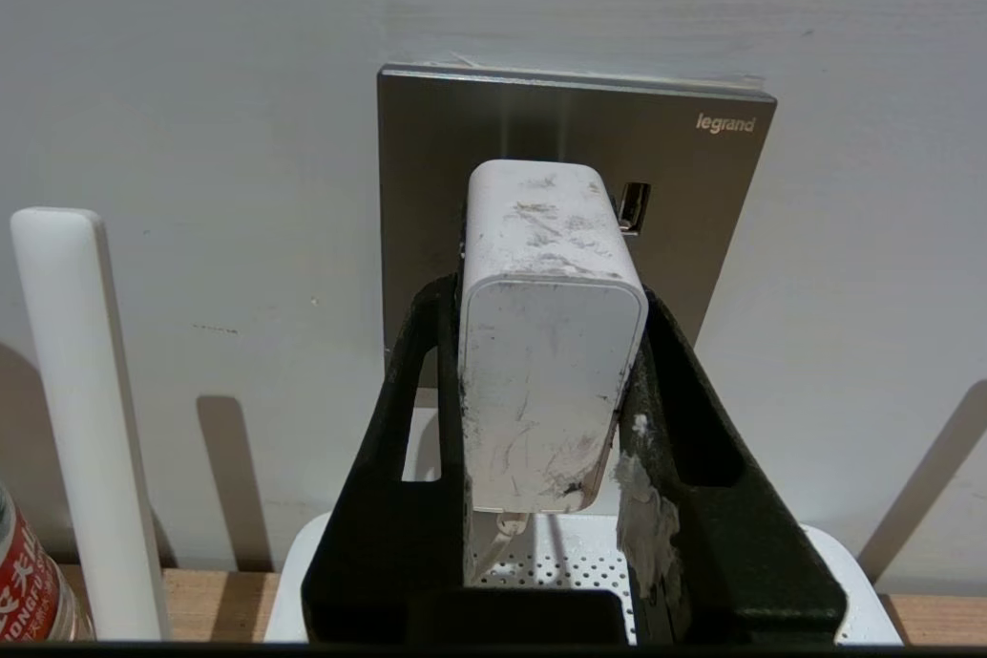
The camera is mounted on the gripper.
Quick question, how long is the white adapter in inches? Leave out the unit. 2.8
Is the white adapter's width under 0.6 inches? No
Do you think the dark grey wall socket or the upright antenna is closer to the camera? upright antenna
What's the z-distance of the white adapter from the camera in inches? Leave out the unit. 4.0
